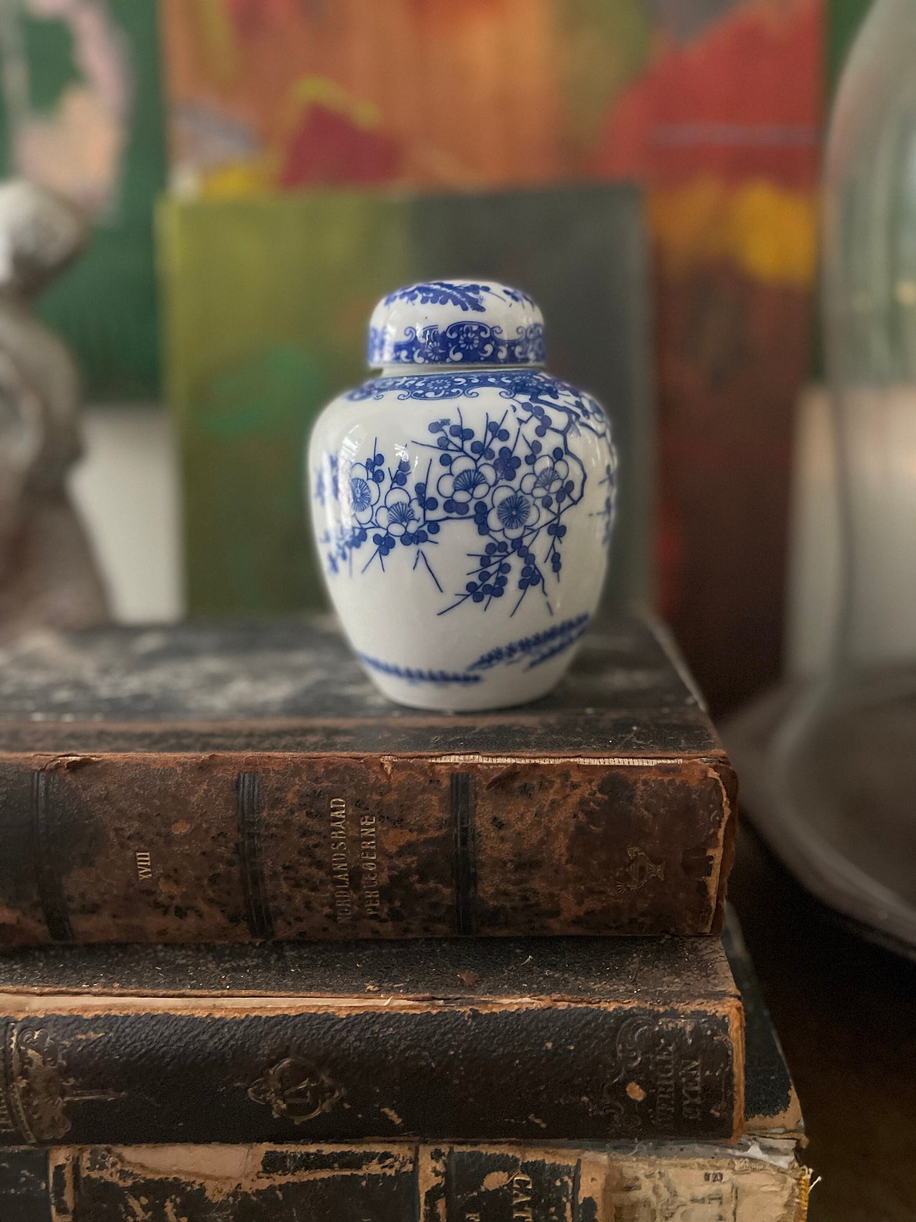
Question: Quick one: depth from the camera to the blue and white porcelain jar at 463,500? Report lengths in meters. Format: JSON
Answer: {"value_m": 0.403}

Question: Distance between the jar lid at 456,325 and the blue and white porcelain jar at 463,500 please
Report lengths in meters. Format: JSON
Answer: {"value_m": 0.055}

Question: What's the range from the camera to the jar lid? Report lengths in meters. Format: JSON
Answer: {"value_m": 0.413}

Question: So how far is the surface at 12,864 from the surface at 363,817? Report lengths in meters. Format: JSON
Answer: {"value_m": 0.104}

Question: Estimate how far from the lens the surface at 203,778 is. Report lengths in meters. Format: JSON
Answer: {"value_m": 0.394}

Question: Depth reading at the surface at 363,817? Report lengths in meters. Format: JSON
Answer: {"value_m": 0.391}

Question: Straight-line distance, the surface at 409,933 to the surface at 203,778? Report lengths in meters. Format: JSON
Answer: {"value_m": 0.075}

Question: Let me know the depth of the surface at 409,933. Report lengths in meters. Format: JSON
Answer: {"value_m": 0.398}

